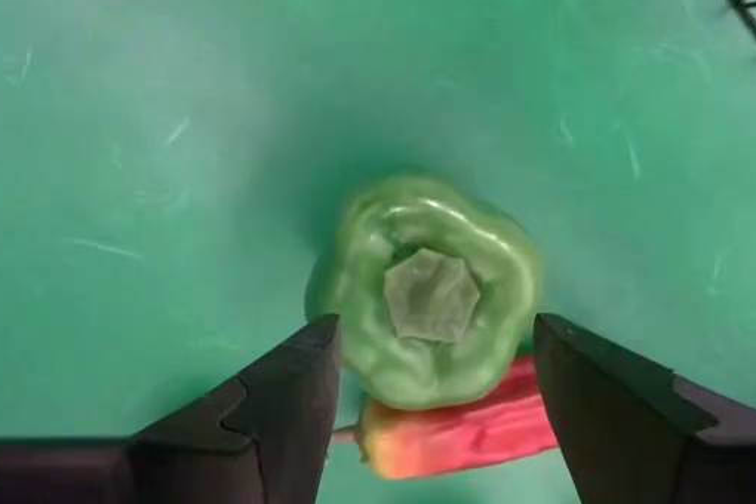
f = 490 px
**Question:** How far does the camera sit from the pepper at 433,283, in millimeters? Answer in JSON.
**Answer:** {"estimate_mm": 147}

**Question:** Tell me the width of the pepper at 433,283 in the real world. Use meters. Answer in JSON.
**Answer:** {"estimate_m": 0.062}

